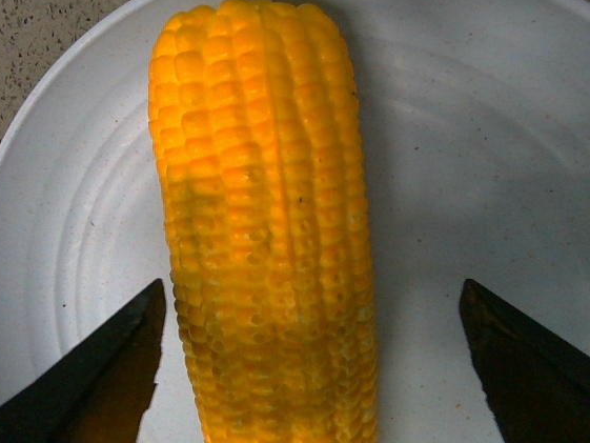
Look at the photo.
To move the plate @ column 479, row 59 toward the frame edge it is already nearest, should the wrist yaw left or right?
=> left
If the camera had to face away from the plate @ column 479, row 59, which way would it rotate, left or right?
=> left
